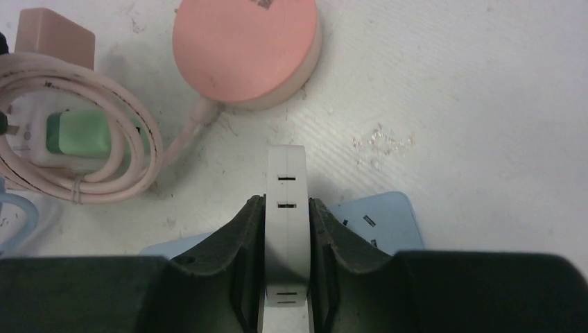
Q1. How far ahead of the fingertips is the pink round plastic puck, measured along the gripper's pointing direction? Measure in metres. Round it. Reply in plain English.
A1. Depth-wise, along the approach, the pink round plastic puck lies in front of the fingers by 0.10 m.

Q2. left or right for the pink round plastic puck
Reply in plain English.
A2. To bring the tool in line with the pink round plastic puck, nudge it left.

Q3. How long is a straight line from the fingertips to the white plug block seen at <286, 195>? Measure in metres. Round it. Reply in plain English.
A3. The Euclidean distance from the gripper fingertips to the white plug block seen at <286, 195> is 0.03 m.

